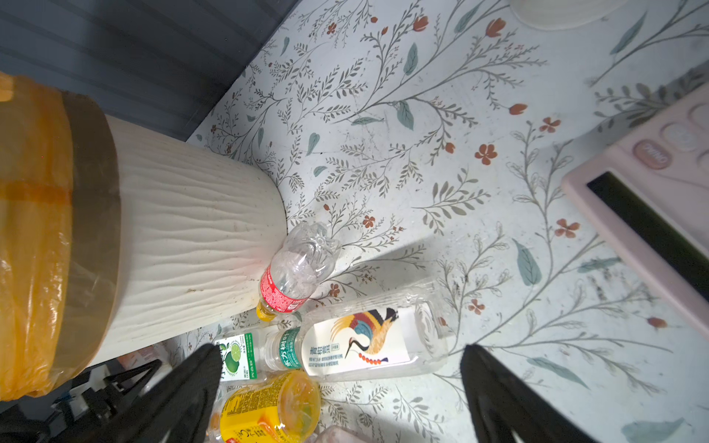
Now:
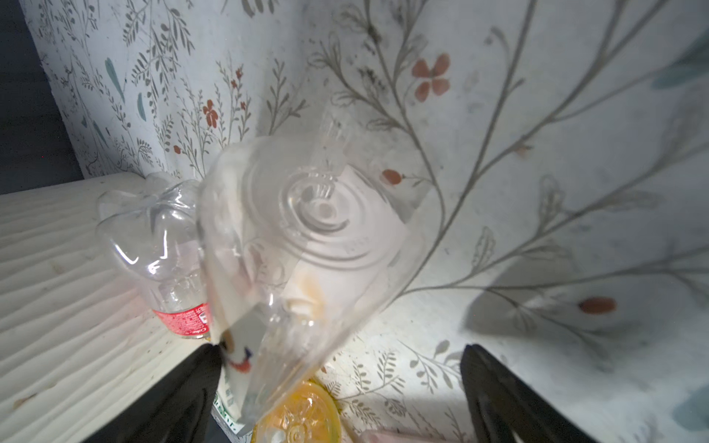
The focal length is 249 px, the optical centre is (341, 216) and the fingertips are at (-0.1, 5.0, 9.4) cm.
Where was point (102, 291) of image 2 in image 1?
[243, 252]
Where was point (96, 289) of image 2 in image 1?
[242, 249]
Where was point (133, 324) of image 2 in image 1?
[241, 278]
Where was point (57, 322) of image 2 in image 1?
[222, 257]
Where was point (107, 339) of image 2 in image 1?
[230, 280]
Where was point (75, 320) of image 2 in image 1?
[227, 261]
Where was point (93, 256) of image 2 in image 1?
[249, 229]
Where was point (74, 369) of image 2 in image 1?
[212, 287]
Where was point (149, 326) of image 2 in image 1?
[244, 284]
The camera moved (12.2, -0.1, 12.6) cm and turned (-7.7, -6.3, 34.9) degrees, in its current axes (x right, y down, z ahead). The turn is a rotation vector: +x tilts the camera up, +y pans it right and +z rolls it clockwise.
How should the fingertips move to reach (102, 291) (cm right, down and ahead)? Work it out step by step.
In image 1: (243, 252)
Lens distortion: small
Corrected for the turn = (243, 252) rotated by (7.7, 6.3, -34.9) degrees = (300, 259)
Disparity in x = 300 - 102 = 198 px
Pixels from centre = 300 - 341 = -41 px
Depth = (focal length * move right - pixels from centre * move ahead) / disparity = (249 * 12.2 - (-41) * 12.6) / 198 = (3037.8 - (-516.6)) / 198 = 3554.4 / 198 = 18.0 cm
Right of the camera ~ -17.3 cm
Down from the camera ~ 5.1 cm
From the fingertips = (right, down, depth) - fingertips = (-17.3, 5.1, 18.0) - (-0.1, 5.0, 9.4) = (-17.2, 0.1, 8.6) cm
Would closing now pinch that exact spot? no
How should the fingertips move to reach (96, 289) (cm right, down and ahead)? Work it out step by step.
In image 1: (242, 249)
Lens distortion: small
Corrected for the turn = (242, 249) rotated by (7.7, 6.3, -34.9) degrees = (297, 257)
Disparity in x = 297 - 96 = 201 px
Pixels from centre = 297 - 341 = -44 px
Depth = (focal length * move right - pixels from centre * move ahead) / disparity = (249 * 12.2 - (-44) * 12.6) / 201 = (3037.8 - (-554.4)) / 201 = 3592.2 / 201 = 17.9 cm
Right of the camera ~ -17.6 cm
Down from the camera ~ 5.0 cm
From the fingertips = (right, down, depth) - fingertips = (-17.6, 5.0, 17.9) - (-0.1, 5.0, 9.4) = (-17.5, 0.0, 8.5) cm
Would closing now pinch that exact spot? no
